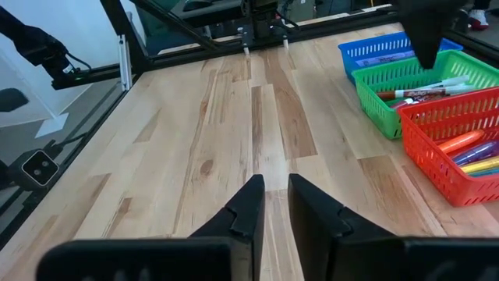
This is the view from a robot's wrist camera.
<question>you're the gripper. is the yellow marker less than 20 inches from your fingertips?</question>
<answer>yes</answer>
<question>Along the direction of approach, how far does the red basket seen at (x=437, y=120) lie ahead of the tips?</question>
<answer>7.5 inches</answer>
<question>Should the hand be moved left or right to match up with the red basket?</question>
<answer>right</answer>
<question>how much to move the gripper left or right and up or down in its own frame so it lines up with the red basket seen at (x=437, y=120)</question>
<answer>right: 8.0 inches and down: 1.0 inches</answer>
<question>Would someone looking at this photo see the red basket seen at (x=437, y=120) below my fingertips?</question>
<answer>no</answer>
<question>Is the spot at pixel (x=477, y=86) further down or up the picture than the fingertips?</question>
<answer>up</answer>
